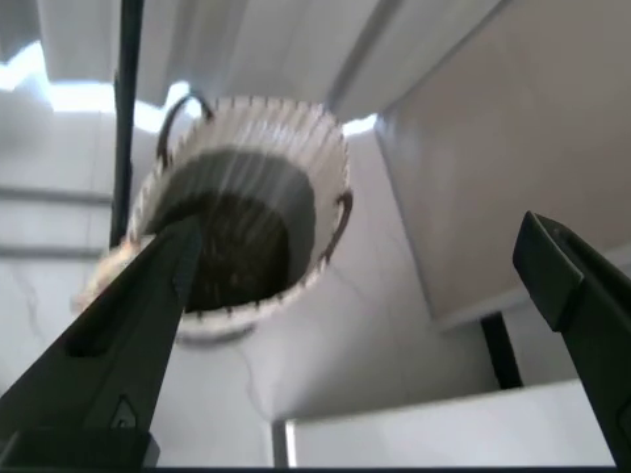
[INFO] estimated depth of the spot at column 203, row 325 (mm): 591
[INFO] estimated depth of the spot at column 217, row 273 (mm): 1077
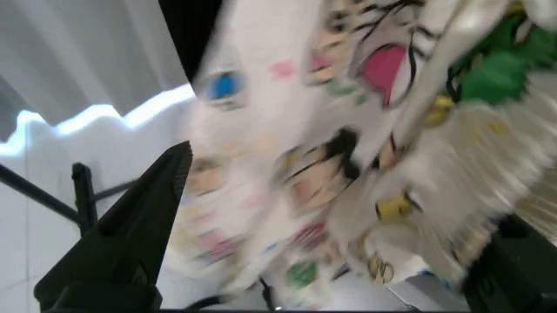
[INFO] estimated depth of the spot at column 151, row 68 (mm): 929
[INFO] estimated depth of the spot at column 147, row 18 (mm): 813
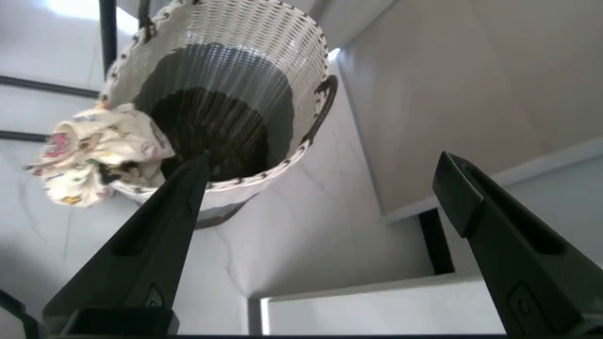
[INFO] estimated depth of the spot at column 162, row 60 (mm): 577
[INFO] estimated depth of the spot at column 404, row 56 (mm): 1128
